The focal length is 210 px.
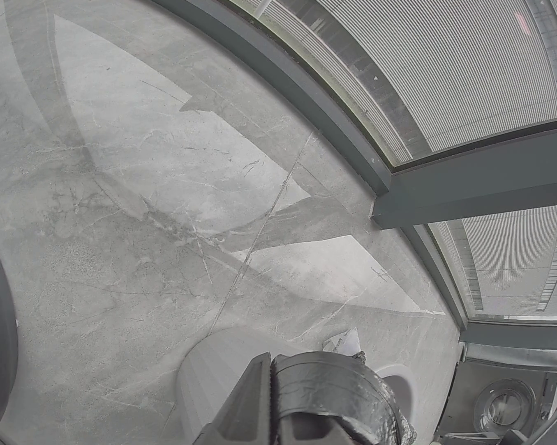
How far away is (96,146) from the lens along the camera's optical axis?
0.232 metres

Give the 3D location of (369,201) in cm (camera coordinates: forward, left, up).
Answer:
(56.6, -25.1, 6.0)

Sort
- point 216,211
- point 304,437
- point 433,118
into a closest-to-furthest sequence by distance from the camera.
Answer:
point 304,437, point 216,211, point 433,118

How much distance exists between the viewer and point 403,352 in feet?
1.933

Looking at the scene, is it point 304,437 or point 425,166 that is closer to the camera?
point 304,437

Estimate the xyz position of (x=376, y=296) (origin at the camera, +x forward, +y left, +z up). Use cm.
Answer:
(52.4, -26.7, -19.4)

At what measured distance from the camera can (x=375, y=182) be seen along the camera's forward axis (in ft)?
1.812

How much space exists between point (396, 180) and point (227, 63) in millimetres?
504

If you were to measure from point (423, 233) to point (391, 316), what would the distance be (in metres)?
0.305

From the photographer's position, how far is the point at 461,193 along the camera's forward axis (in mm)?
376

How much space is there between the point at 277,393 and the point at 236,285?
0.269 metres

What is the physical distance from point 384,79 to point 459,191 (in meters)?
0.289

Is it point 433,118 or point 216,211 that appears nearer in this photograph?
point 216,211

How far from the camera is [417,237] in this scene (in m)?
0.644

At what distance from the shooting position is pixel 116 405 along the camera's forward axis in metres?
0.179

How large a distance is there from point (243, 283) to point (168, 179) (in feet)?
0.644

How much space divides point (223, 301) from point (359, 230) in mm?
371

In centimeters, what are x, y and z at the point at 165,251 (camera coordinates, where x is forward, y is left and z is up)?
(26.9, 15.5, -3.8)

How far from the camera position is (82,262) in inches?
8.00

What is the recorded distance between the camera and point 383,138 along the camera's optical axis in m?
0.522

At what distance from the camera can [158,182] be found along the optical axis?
277mm

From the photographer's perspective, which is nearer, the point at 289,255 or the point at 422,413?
the point at 289,255

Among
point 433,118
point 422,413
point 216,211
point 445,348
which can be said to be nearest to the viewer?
point 216,211
